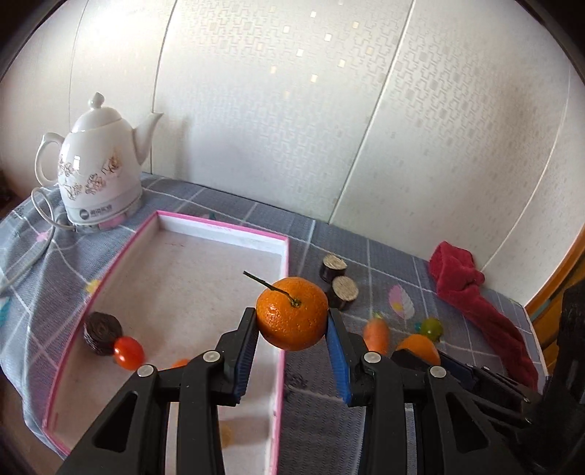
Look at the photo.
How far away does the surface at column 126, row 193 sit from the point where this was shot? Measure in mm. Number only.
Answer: 258
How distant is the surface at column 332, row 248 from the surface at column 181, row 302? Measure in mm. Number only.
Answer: 231
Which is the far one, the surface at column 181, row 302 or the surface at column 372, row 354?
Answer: surface at column 181, row 302
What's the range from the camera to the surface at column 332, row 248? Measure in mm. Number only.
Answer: 344
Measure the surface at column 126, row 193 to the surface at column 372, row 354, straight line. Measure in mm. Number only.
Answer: 352
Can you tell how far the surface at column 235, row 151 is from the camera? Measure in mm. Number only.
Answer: 347
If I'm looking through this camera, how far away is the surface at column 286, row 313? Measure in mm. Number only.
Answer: 106
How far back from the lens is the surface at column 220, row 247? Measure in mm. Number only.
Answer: 281
